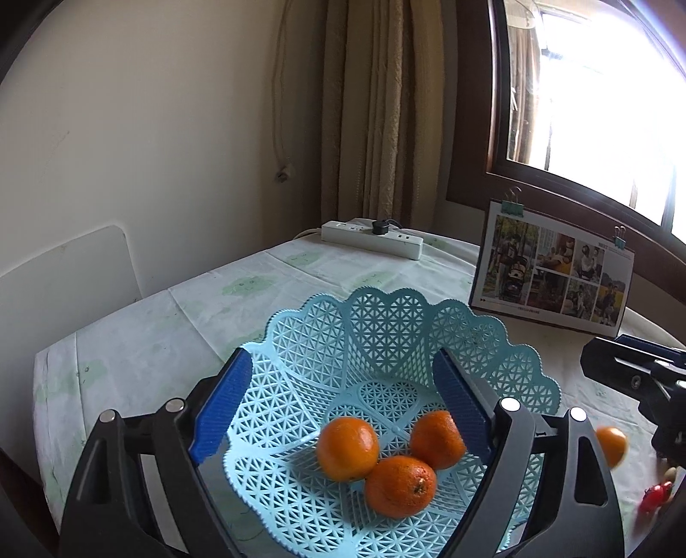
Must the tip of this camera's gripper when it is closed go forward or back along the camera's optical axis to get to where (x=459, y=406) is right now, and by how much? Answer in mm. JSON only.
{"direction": "back", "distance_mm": 50}

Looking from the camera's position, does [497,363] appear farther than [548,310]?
No

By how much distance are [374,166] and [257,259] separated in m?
0.461

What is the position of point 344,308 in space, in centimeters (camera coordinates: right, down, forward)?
(0.3, 2.3, 22.0)

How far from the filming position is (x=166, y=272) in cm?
55.4

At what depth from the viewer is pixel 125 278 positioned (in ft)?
1.505

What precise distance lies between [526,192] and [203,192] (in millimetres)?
869

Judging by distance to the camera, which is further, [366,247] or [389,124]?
[389,124]

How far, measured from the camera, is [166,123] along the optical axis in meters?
0.417

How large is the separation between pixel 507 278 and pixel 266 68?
0.752 meters

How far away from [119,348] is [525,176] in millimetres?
1016

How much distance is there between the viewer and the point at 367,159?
2.282ft

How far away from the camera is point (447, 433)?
12.2cm

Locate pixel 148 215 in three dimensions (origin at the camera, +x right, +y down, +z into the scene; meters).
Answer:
(-0.438, -0.150, 0.472)

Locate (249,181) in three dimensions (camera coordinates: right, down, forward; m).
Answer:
(-0.248, -0.271, 0.652)

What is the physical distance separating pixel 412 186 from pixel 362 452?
2.329 feet

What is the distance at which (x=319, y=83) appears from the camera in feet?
2.169

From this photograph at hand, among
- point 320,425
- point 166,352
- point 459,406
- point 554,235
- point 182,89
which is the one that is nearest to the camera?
point 459,406

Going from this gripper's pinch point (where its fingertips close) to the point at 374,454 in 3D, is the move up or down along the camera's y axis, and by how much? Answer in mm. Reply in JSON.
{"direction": "down", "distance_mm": 60}

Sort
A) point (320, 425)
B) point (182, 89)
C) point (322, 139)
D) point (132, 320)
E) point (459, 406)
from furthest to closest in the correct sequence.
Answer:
point (322, 139) → point (182, 89) → point (132, 320) → point (320, 425) → point (459, 406)

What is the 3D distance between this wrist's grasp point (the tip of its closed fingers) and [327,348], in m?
0.081

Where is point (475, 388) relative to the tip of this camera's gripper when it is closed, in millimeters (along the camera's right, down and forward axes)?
(47, 2, -53)

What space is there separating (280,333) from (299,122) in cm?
72.1

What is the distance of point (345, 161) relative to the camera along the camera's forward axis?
0.734 meters

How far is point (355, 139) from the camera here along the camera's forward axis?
0.693 m

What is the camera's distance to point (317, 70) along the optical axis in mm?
633

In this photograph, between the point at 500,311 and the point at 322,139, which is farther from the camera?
the point at 322,139
